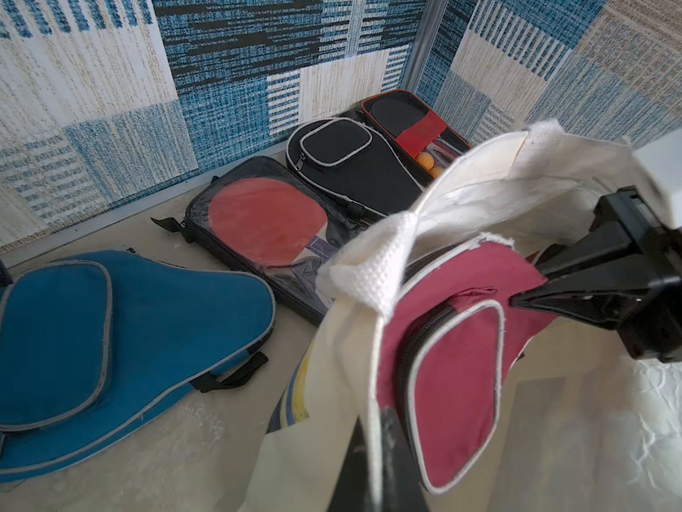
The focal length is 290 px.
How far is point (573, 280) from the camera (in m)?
0.20
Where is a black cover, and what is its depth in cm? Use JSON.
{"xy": [341, 156], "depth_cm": 51.2}
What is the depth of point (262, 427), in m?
0.32
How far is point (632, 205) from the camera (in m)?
0.21
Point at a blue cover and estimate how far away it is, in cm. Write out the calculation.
Pixel: (43, 384)
Endpoints: (40, 426), (51, 265)
Apparent size = √((51 − 40)² + (426 − 265)²) = 161 px
Real size ≈ 14.1 cm
Distance = focal length × real size ÷ apparent size = 290 × 14.1 ÷ 161 = 25.4 cm
